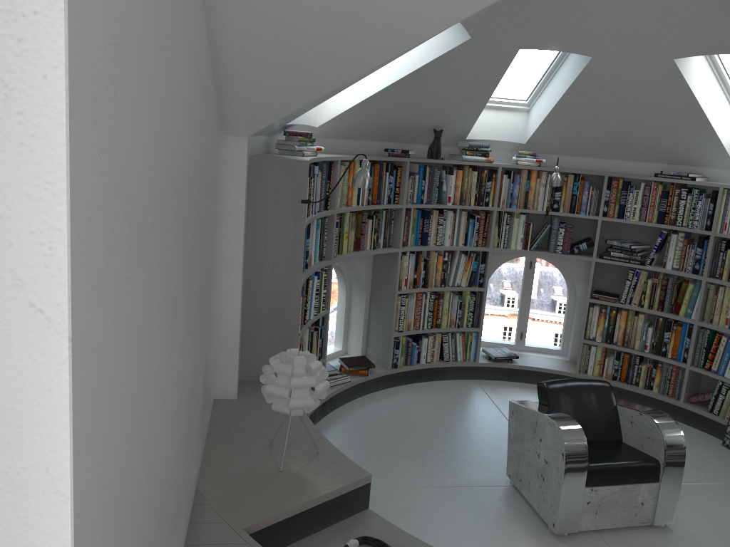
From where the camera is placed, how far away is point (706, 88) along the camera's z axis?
4787 mm

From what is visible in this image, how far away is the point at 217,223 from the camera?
10.6 feet

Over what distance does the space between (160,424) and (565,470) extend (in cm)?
272

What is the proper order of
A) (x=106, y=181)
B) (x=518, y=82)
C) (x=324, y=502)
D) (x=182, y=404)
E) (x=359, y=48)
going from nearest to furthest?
(x=106, y=181)
(x=182, y=404)
(x=359, y=48)
(x=324, y=502)
(x=518, y=82)

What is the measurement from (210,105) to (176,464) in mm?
1378

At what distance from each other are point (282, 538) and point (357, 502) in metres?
0.41

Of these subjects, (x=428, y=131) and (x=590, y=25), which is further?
(x=428, y=131)

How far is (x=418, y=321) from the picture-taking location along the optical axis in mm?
5736

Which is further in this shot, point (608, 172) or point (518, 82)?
point (518, 82)

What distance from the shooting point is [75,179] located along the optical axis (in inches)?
31.3

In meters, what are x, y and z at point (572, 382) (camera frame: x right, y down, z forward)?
(1.39, 0.86, 4.24)

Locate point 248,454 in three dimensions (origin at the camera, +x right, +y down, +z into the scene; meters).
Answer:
(-0.56, 0.95, 3.02)

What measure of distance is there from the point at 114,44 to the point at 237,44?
1552mm

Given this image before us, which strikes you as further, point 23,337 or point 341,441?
point 341,441

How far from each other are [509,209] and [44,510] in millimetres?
5249

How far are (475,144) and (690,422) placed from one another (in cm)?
301

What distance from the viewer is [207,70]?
236 centimetres

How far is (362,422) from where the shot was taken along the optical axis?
4980 mm

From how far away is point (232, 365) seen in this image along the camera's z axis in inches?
140

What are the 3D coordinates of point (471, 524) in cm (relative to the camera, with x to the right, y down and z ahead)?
(64, 161, 377)

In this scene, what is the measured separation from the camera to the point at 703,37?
417 centimetres

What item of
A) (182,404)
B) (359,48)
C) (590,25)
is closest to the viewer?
(182,404)

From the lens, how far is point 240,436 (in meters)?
3.18
